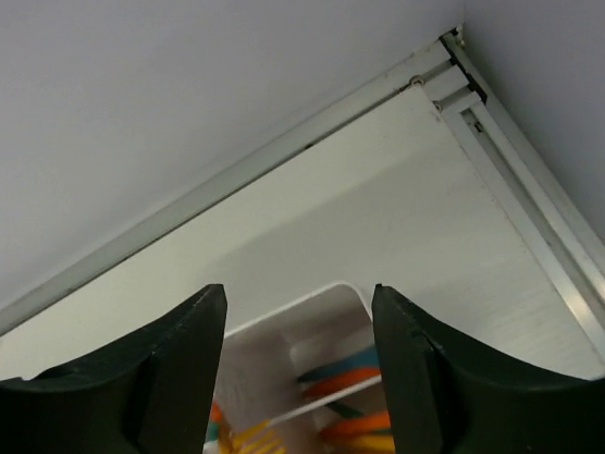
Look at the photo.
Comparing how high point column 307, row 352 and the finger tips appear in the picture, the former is lower.
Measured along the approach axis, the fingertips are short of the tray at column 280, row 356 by 2in.
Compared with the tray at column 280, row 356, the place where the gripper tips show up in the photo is higher.
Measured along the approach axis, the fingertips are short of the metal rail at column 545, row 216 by 5in.
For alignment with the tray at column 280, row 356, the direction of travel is left.
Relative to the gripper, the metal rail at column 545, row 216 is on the right.
